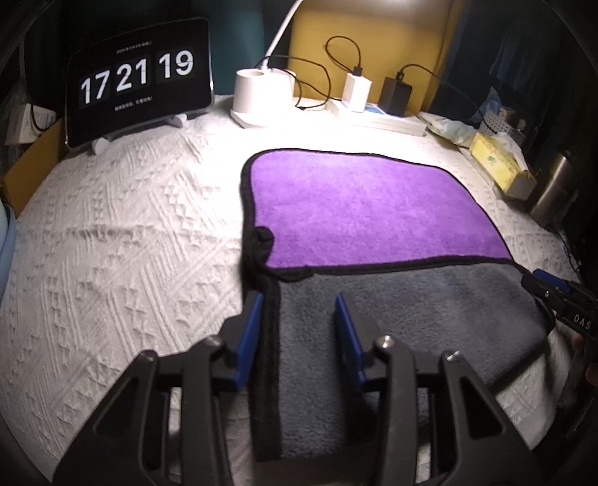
[INFO] nearer item, the clock tablet at pixel column 138, row 79 vs the spot at pixel column 481, row 349: the spot at pixel column 481, row 349
[INFO] the spot at pixel column 353, row 177 camera depth: 228 millimetres
[INFO] camera depth of the spot at pixel column 254, row 263: 142 millimetres
[INFO] the spot at pixel column 208, row 203 depth (from camera): 182 millimetres
[INFO] the spot at pixel column 353, row 177 / the clock tablet at pixel column 138, row 79 distance: 343 millimetres
